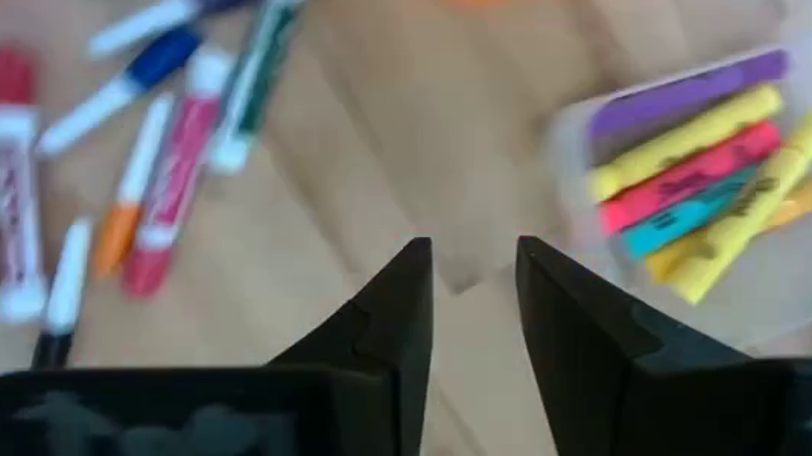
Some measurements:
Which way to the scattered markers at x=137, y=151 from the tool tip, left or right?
Left.

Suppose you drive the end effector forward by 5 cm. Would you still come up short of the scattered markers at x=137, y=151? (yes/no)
Yes.

